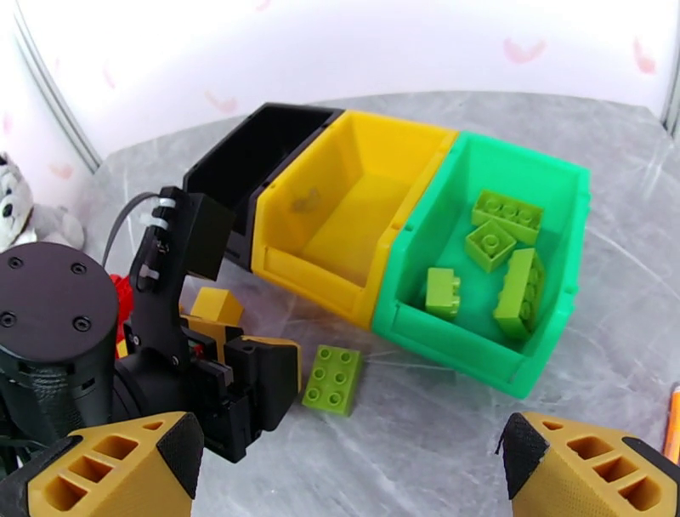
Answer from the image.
(1) Moving the green bin seen at x=463, y=350 horizontally to reach the black bin seen at x=246, y=161: right or left? Return JSON.
Solution: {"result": "left"}
(2) Please say whether the green bin seen at x=463, y=350 appears left or right of the yellow bin seen at x=315, y=275 in the photo. Return JSON.
Solution: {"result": "right"}
(3) For the yellow bin seen at x=315, y=275 to reach the black bin seen at x=246, y=161, which vertical direction in the image does it need to move? Return JSON.
Solution: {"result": "up"}
(4) To get the black bin seen at x=246, y=161 onto the green bin seen at x=463, y=350, is the required image direction down or up? Return JSON.
Solution: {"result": "down"}
(5) depth relative to the camera, the black bin seen at x=246, y=161 vs the green bin seen at x=463, y=350: farther or closer? Return JSON.
Solution: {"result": "farther"}
(6) Which way does the yellow bin seen at x=315, y=275 need to move relative to the camera to reach the black bin seen at x=246, y=161, farther or closer? Return JSON.
Solution: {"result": "farther"}
